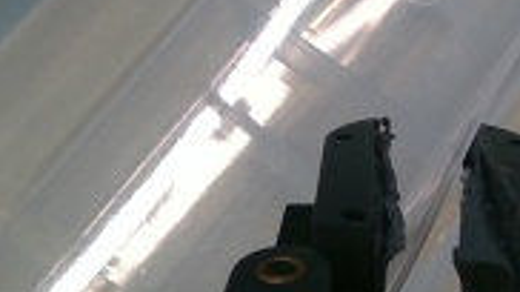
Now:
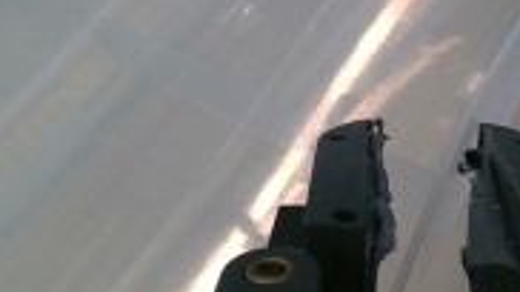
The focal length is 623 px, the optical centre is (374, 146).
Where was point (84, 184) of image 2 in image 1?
[245, 212]
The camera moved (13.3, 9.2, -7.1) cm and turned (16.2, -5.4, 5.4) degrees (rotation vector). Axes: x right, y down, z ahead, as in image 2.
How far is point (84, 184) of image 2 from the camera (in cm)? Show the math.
Match in image 1: (245, 212)
Lens distortion: small
Without the rotation = (245, 212) rotated by (-16.2, 5.4, -5.4) degrees = (314, 408)
Parallax in x = 314 - 84 = 230 px
Pixels from centre = 314 - 374 = -60 px
Depth = (focal length × move right - pixels from centre × move ahead) / parallax = (623 × 13.3 - (-60) × (-7.1)) / 230 = (8285.9 - 426) / 230 = 7859.9 / 230 = 34.2 cm
